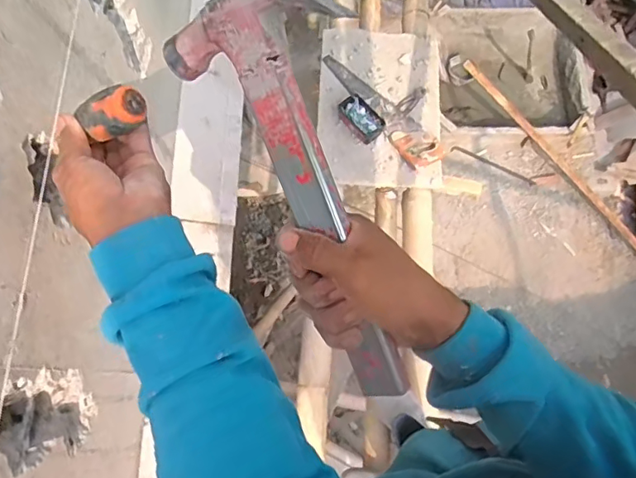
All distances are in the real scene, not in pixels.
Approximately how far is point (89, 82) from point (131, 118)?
7.37 inches

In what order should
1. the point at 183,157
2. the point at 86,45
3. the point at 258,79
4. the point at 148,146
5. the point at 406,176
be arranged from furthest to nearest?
1. the point at 406,176
2. the point at 183,157
3. the point at 86,45
4. the point at 148,146
5. the point at 258,79

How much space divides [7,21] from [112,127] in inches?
5.15

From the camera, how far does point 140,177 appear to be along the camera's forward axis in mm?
376

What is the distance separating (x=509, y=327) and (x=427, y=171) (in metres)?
1.13

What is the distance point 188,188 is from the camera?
75.4 cm

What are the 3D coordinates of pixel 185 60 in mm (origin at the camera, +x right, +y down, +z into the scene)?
(-87, -117, 339)

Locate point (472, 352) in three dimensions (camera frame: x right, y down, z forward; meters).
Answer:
(0.099, 0.072, 0.332)

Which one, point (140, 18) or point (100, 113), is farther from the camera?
point (140, 18)

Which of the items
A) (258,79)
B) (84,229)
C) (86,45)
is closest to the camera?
(258,79)

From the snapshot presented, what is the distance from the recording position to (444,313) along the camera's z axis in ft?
1.08

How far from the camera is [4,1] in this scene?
413 millimetres

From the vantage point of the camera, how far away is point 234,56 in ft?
1.06

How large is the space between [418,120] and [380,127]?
0.399 feet

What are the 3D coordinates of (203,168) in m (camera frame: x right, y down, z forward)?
(-0.169, -0.105, 0.773)

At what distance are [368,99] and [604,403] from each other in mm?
1257

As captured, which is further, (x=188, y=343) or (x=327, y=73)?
(x=327, y=73)

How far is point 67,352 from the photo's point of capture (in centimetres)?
50.2

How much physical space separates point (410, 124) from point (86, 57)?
1.08 m

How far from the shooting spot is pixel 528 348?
34.2 centimetres

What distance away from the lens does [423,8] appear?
160.3 cm

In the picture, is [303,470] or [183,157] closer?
[303,470]

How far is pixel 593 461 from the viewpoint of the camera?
0.33m
